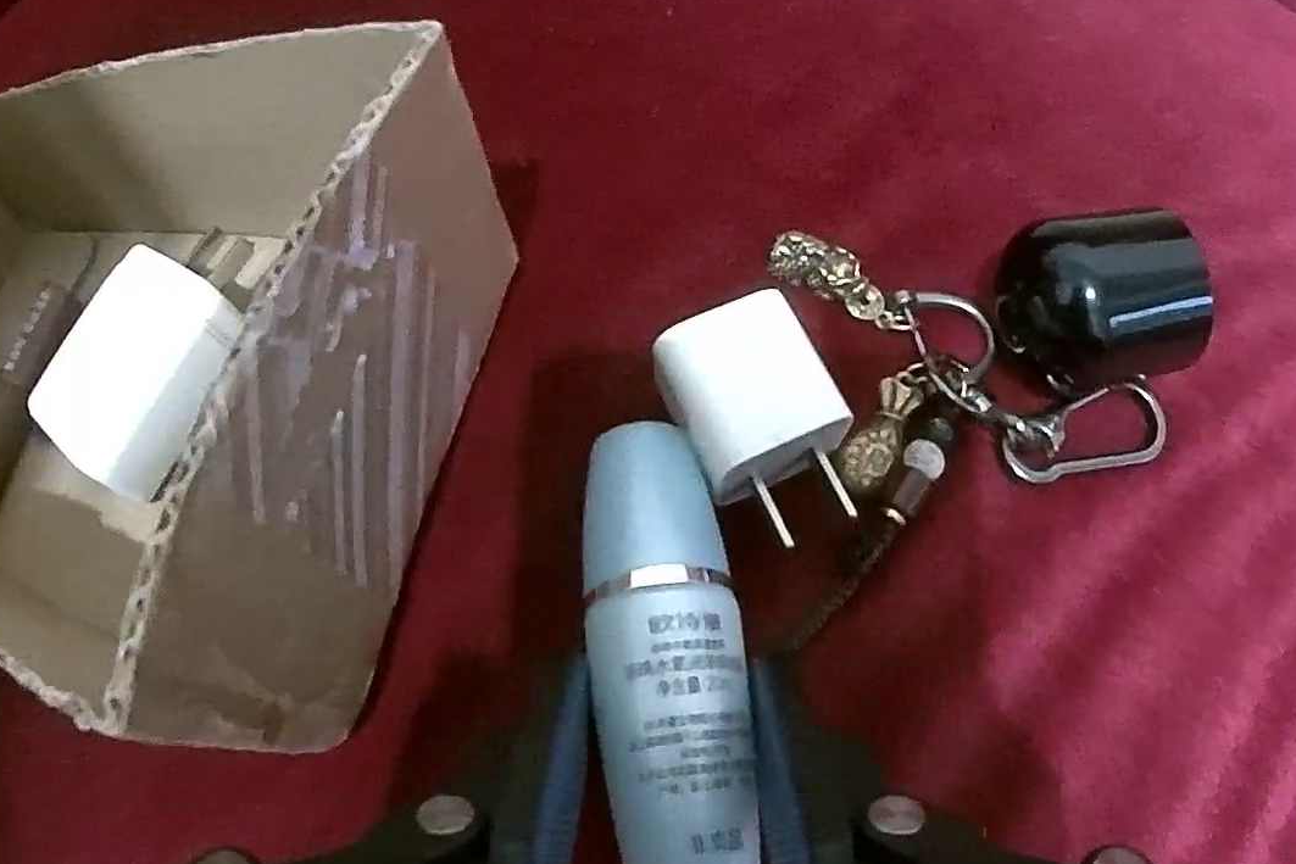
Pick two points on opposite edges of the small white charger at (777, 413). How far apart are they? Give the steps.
Physical span ≈ 2.7 cm
Edges: (698, 454), (835, 384)
Apparent span = √((835 − 698)² + (454 − 384)²) = 154 px
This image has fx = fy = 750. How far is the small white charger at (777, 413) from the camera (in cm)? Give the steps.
Depth = focal length × physical span / apparent span = 750 × 2.7 / 154 = 13.1 cm
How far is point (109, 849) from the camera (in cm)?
12.3
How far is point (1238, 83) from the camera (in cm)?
19.2
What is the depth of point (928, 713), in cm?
13.5
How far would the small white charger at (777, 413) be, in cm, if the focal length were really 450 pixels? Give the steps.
Depth = focal length × physical span / apparent span = 450 × 2.7 / 154 = 7.9 cm
